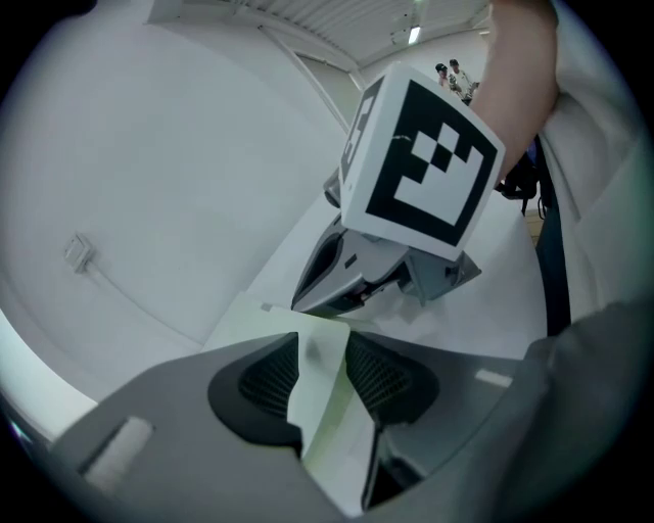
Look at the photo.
**Say how far the surface at (414, 229) is from the surface at (242, 189).**
642 mm.

**Figure out whether the surface at (241, 281) or the surface at (414, 229) is nearer the camera.**
The surface at (414, 229).

**How much distance separates the camera from the surface at (263, 251)?**
585 mm.

**Looking at this photo, is the surface at (279, 260) or the surface at (242, 189) farther from where the picture was taken?**
The surface at (242, 189).

**Tell me the distance between the surface at (239, 275) and the surface at (279, 260).**
190 mm.

**depth of the surface at (309, 221)**
519 mm.

**The surface at (239, 275) — depth?**
510 mm.

